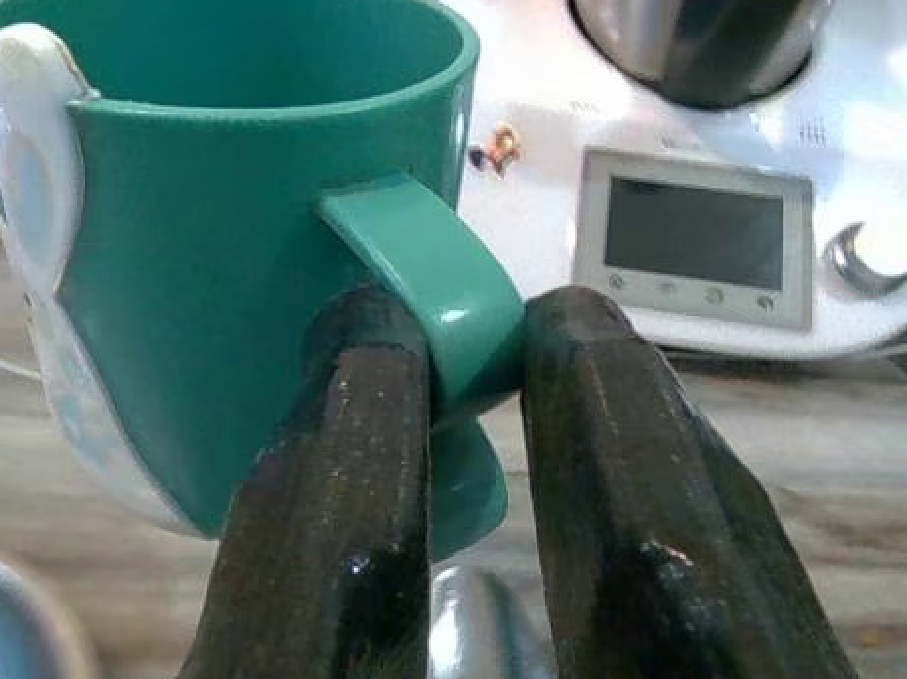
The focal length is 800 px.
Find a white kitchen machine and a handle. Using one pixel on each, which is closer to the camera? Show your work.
White kitchen machine: at (724, 109), depth: about 45.5 cm
Handle: at (425, 253), depth: about 9.9 cm
Comparison: 9.9 < 45.5
Closer: handle
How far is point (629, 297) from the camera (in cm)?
41.8
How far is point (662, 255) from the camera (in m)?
0.425
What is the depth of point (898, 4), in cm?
47.5
